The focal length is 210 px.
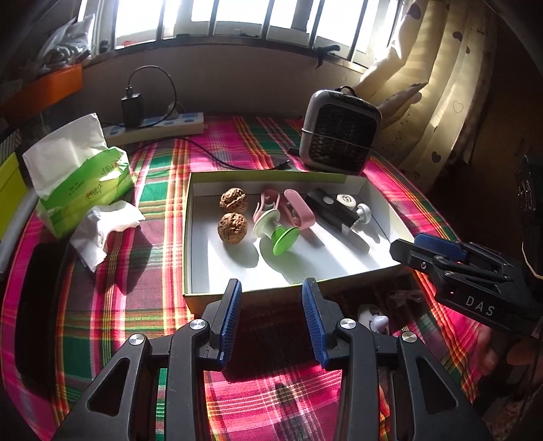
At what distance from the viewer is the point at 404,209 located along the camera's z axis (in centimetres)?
30.9

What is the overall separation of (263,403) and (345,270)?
147 millimetres

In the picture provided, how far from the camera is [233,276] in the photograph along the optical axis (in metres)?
0.18

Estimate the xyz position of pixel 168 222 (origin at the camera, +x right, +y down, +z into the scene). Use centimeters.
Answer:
(-11.0, -0.9, 20.6)

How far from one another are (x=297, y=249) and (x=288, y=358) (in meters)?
0.11

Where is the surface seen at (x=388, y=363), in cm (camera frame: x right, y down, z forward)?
(4.6, 5.2, 6.0)

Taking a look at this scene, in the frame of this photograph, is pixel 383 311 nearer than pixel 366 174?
Yes

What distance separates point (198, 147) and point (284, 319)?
303 millimetres

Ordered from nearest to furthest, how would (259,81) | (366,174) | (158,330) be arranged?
(158,330)
(366,174)
(259,81)

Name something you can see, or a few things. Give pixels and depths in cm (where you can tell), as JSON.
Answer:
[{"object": "pink clip", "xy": [300, 210], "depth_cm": 21.7}, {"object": "crumpled tissue", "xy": [105, 224], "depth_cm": 16.0}, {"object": "power strip", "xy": [153, 131], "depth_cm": 32.3}, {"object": "black remote", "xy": [330, 210], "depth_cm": 22.8}, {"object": "green tissue pack", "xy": [81, 179]}, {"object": "grey desk fan", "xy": [341, 131], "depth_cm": 27.3}]

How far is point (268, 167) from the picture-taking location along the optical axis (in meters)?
0.31

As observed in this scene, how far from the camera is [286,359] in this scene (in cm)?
13.8

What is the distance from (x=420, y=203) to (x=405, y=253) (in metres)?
0.29

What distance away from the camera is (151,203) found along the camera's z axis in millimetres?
220

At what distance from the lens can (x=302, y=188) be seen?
26.5cm

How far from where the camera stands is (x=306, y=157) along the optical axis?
0.31m

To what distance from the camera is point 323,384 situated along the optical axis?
12.5cm

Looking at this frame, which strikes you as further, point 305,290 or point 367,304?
point 367,304
